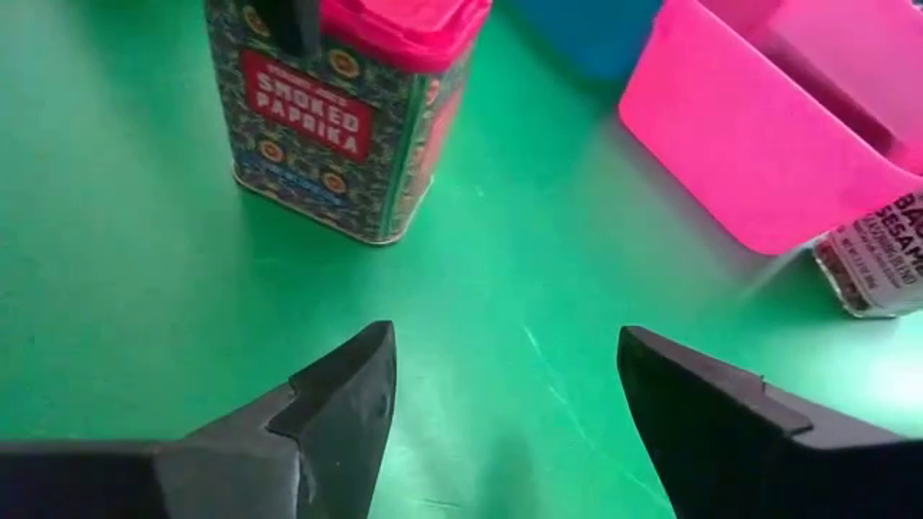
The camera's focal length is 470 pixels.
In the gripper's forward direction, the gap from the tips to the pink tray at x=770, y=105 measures 9.7 centimeters.
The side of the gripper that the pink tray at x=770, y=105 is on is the right.
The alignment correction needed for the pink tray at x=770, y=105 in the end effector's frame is 10.7 centimeters to the right and 4.8 centimeters up.
